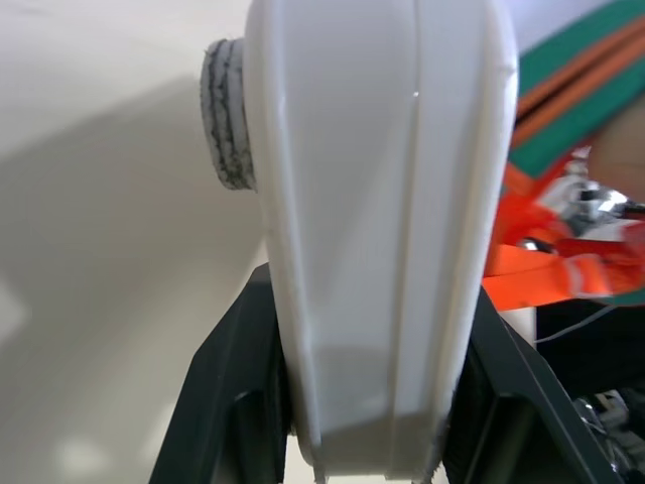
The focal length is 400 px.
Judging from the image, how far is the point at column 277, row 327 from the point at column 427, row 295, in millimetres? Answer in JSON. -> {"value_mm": 25}
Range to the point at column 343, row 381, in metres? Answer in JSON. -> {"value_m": 0.061}
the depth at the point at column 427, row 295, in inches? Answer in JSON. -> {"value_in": 2.2}
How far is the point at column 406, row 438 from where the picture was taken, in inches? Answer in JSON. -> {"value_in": 2.5}
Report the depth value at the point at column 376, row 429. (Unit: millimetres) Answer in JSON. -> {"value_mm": 64}
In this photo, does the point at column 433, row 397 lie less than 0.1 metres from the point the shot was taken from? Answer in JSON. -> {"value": true}
